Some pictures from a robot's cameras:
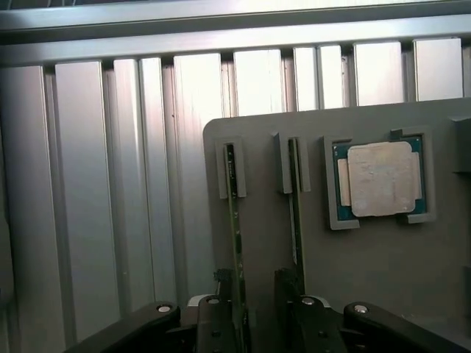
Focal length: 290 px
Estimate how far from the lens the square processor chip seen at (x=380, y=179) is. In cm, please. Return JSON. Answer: {"value_cm": 17.1}
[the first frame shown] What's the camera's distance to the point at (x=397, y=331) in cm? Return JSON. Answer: {"value_cm": 8.1}
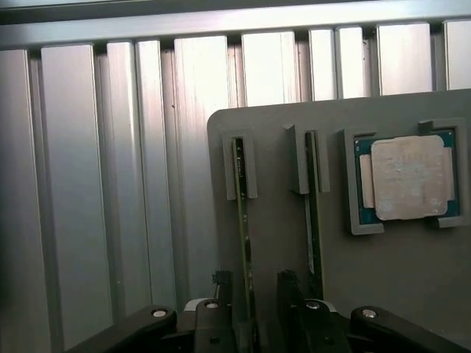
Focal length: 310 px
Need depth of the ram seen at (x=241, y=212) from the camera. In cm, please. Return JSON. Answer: {"value_cm": 15.3}
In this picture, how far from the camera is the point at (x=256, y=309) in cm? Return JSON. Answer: {"value_cm": 17.6}
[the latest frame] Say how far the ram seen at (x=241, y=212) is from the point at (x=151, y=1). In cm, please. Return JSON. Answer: {"value_cm": 13.4}
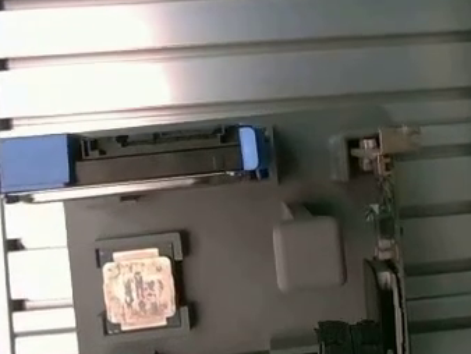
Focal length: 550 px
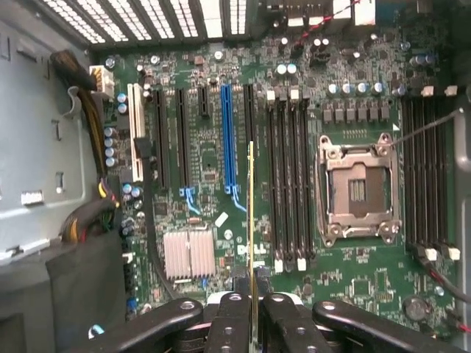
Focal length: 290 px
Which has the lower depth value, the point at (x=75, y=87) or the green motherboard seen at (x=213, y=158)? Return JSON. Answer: {"value": "point at (x=75, y=87)"}
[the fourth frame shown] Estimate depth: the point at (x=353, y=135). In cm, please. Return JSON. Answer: {"value_cm": 26.6}
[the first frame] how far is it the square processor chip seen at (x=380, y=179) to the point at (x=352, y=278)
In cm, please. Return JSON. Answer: {"value_cm": 6.7}
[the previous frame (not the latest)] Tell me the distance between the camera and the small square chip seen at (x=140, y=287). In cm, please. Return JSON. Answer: {"value_cm": 35.7}
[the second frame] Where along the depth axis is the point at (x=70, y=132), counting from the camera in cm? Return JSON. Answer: {"value_cm": 18.5}
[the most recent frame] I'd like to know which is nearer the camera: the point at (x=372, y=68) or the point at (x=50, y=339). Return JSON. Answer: {"value": "point at (x=50, y=339)"}
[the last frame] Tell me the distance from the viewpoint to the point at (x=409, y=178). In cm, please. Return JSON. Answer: {"value_cm": 26.4}
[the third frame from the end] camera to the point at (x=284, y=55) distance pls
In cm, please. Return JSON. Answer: {"value_cm": 18.3}
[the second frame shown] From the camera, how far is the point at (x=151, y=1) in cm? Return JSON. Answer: {"value_cm": 18.1}
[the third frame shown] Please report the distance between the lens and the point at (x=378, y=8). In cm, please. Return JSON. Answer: {"value_cm": 36.4}
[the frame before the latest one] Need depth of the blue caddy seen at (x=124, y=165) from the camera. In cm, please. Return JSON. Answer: {"value_cm": 22.2}
